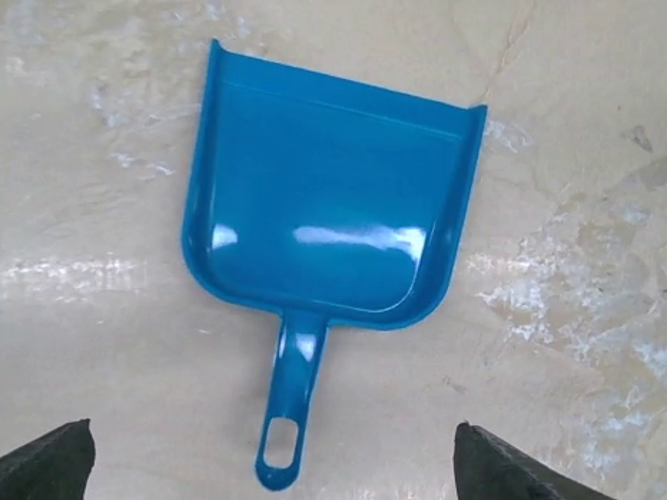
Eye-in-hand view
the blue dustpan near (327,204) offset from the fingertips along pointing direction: 15 cm
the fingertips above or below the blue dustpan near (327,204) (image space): below
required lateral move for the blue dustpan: right
